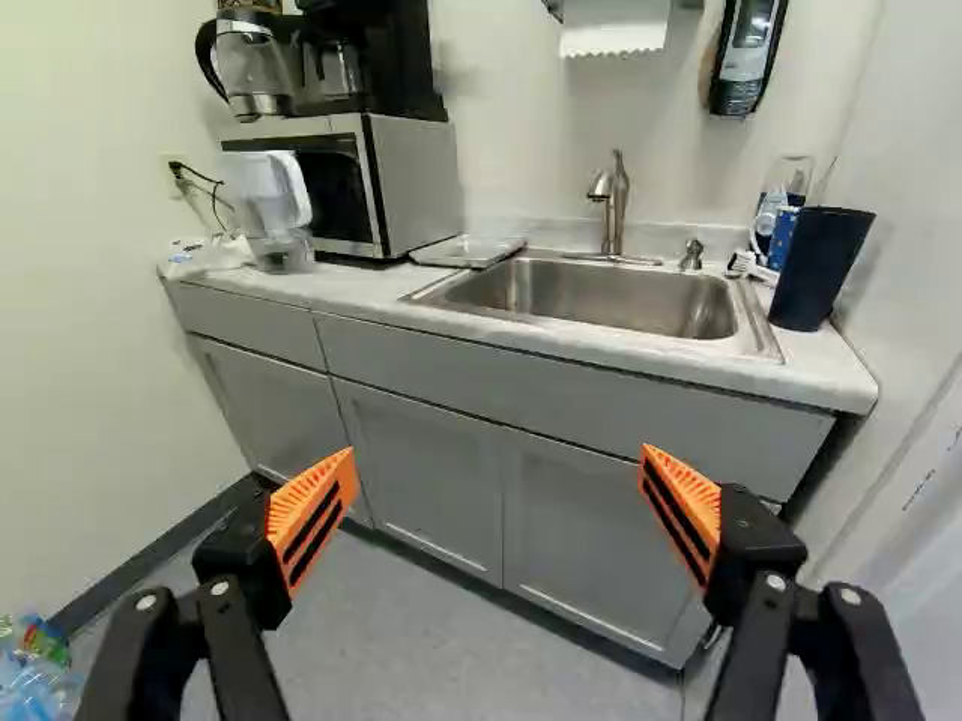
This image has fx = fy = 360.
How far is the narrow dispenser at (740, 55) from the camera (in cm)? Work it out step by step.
Real size ≈ 10.4 cm
Edges: (717, 51), (773, 62)
Size in the image = √((773 − 717)² + (62 − 51)²) = 57 px
Distance = focal length × real size / size in the image = 360 × 10.4 / 57 = 65.7 cm
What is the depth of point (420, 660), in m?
0.84
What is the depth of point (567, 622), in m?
0.91
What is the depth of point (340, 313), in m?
0.70
